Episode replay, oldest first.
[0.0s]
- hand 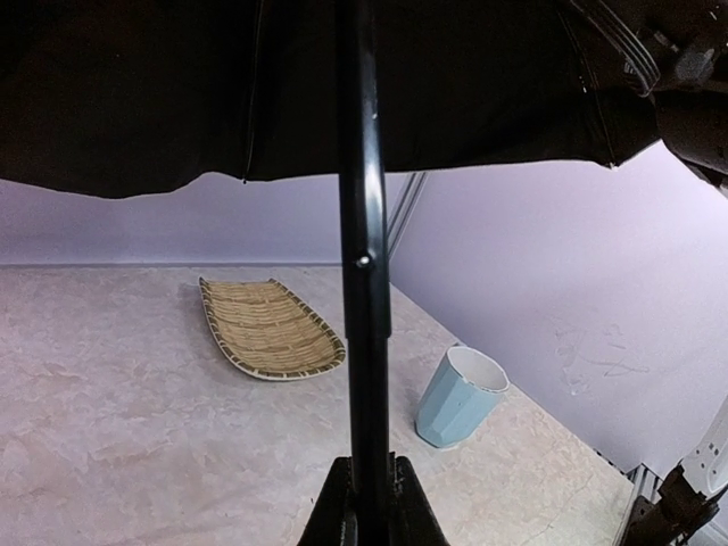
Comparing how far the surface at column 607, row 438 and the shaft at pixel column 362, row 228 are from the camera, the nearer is the shaft at pixel column 362, row 228.
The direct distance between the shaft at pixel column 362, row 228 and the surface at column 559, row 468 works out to 584 millimetres.
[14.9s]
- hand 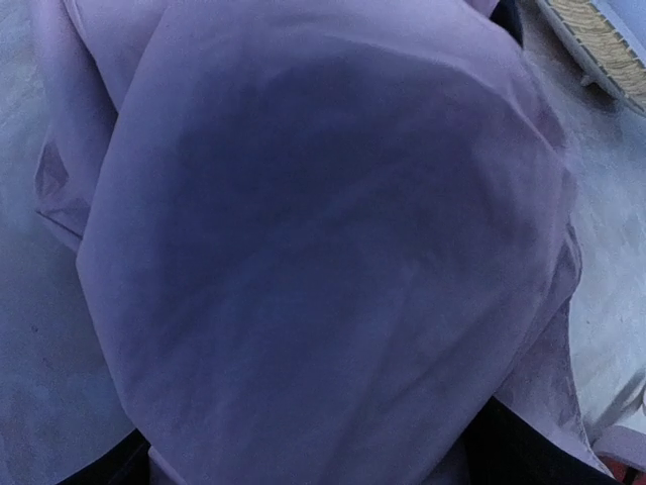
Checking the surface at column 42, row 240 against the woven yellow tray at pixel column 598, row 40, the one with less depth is the surface at column 42, row 240.
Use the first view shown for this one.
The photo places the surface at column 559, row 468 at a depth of 488 millimetres.
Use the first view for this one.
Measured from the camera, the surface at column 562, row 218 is 679 millimetres away.
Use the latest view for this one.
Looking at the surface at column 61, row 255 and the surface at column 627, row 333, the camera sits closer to the surface at column 61, row 255.
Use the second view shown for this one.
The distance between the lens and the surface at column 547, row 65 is 216 millimetres.
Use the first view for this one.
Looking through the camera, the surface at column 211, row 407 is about 381 millimetres away.
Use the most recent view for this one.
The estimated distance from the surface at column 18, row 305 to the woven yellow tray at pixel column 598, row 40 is 487 millimetres.
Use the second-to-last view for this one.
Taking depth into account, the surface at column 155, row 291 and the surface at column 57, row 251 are 169 millimetres apart.
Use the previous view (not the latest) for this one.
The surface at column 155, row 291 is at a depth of 510 millimetres.
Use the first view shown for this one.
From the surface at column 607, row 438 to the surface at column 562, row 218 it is 423 millimetres.
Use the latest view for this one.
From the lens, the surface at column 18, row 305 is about 95 millimetres away.
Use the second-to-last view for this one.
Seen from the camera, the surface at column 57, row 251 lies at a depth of 463 millimetres.
